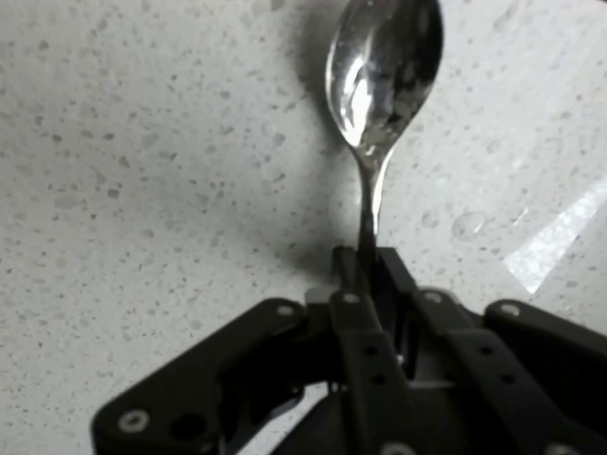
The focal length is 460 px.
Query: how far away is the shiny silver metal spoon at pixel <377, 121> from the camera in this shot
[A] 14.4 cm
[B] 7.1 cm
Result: [A] 14.4 cm
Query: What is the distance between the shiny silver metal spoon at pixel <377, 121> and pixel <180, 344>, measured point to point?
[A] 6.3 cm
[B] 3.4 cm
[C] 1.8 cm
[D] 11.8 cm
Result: [D] 11.8 cm
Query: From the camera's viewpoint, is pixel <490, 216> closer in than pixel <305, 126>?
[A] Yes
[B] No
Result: [B] No
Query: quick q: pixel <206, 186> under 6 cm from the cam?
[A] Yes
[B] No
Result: [B] No
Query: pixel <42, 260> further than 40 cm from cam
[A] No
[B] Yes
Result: [A] No
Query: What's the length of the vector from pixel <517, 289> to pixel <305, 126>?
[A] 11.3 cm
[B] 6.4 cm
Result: [A] 11.3 cm
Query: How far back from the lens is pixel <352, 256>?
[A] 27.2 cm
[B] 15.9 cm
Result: [B] 15.9 cm
